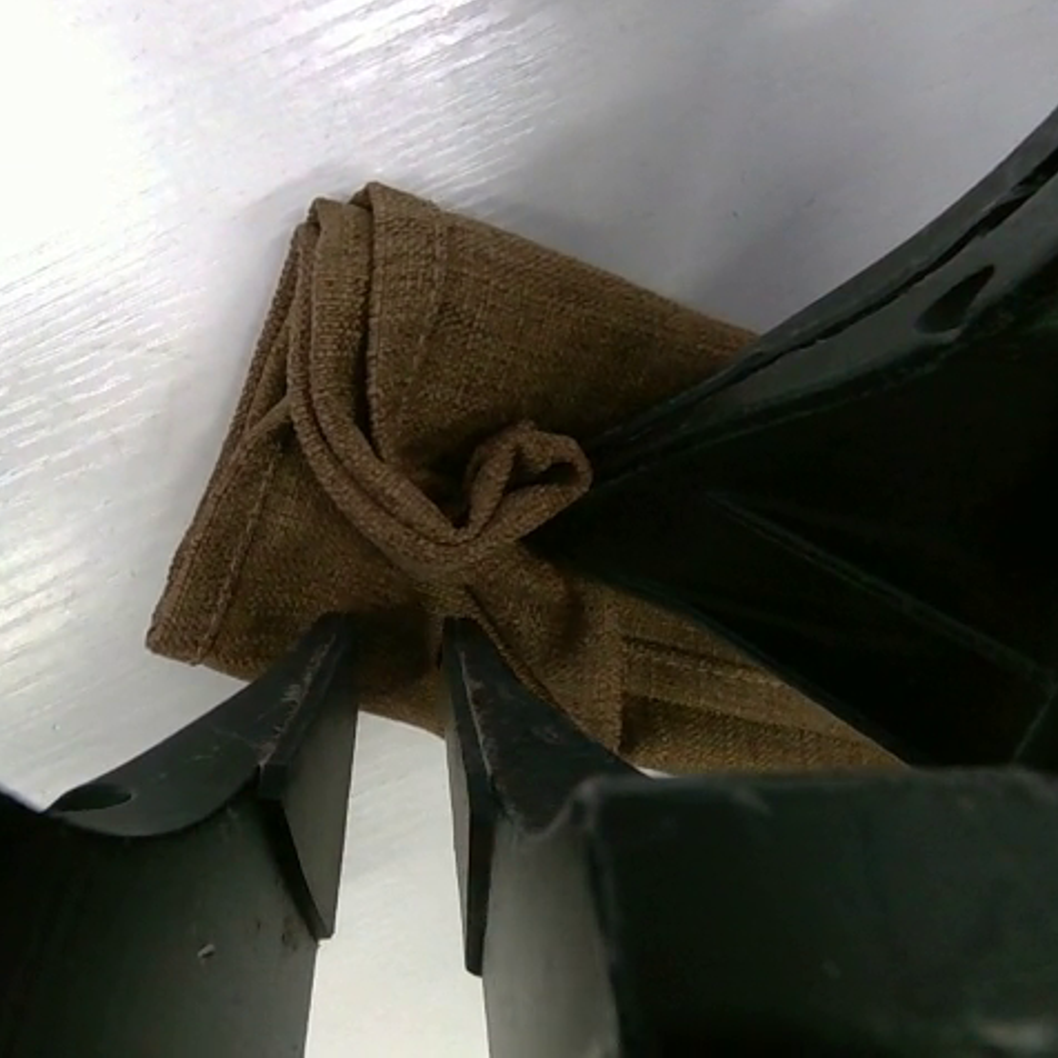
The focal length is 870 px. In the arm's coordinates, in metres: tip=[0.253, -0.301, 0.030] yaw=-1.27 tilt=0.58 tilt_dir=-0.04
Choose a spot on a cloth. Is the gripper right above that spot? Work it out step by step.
Cloth: at (438, 363)
Where the gripper would land: (395, 623)
Error right in the image: about 0.007 m
Error up in the image: about 0.045 m
Image right, in the arm's axes = (cos(yaw), sin(yaw)) = (cos(-1.27), sin(-1.27)) = (0.296, -0.955)
Image up, in the arm's axes = (-sin(yaw), cos(yaw)) = (0.955, 0.296)
Move = error right * image right + error up * image up = 0.007 * (0.296, -0.955) + 0.045 * (0.955, 0.296) = (0.045, 0.007) m
New position = tip + move = (0.253, -0.301) + (0.045, 0.007) = (0.298, -0.294) m
Length of the move = sqrt(0.045^2 + 0.007^2) = 0.046 m
Lined up (within 0.02 m)? 0.046 >= 0.02, so no
